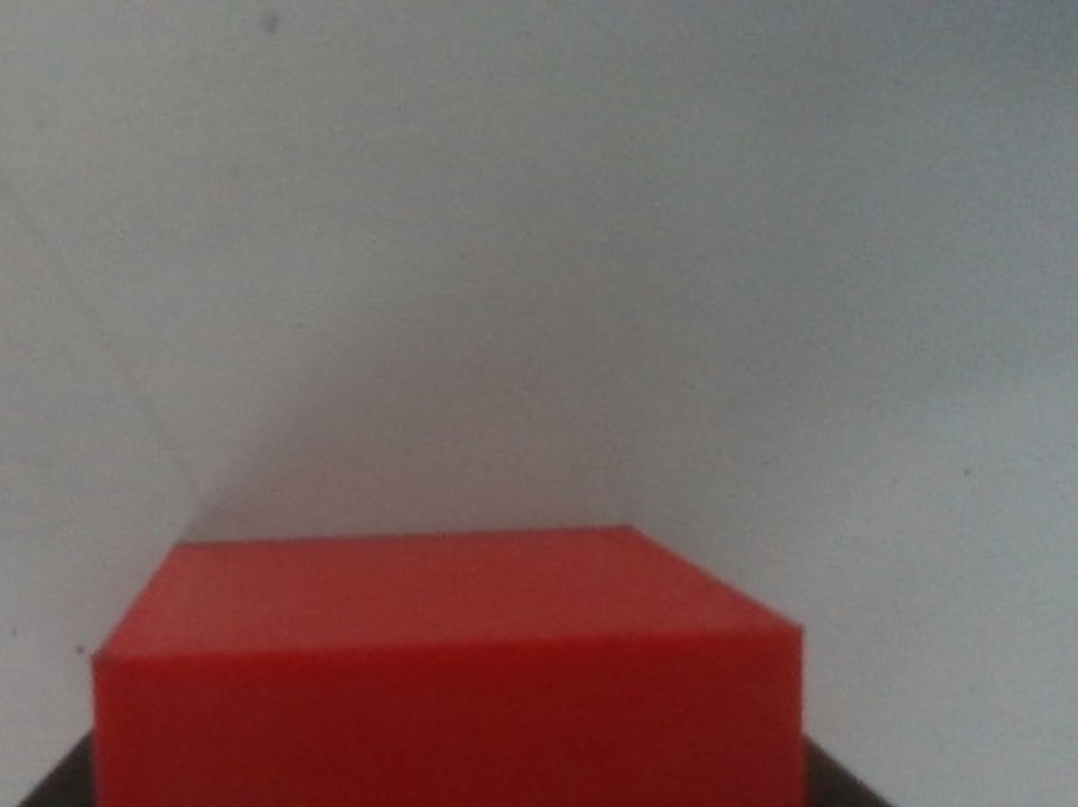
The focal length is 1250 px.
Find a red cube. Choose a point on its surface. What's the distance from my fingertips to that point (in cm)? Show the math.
Where the fingertips would meet: pixel (442, 804), depth ~ 11.9 cm
Red cube: pixel (449, 733), depth ~ 9.1 cm
Ahead = object depth - fingertip depth = 9.1 - 11.9 = -2.8 cm
Right of the fingertips ~ 0.0 cm
Down from the fingertips ~ -1.2 cm
Distance = sqrt(ahead**2 + right**2 + down**2) = sqrt((-2.8)**2 + 0.0**2 + (-1.2)**2) = 3.0 cm
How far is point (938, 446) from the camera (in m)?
0.14
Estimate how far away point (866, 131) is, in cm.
13.6
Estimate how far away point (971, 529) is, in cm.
14.4
